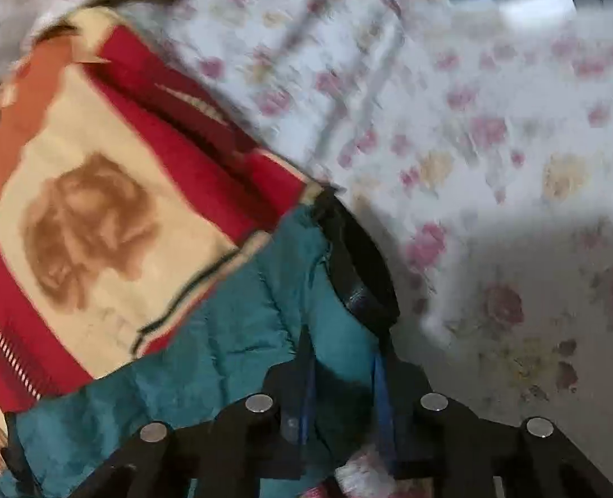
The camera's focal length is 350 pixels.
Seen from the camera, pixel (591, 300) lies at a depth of 92 mm.
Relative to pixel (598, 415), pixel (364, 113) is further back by 224 mm.
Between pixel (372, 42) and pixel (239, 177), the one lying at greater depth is pixel (372, 42).
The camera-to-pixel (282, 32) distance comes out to 295 mm.
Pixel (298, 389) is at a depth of 83 mm.
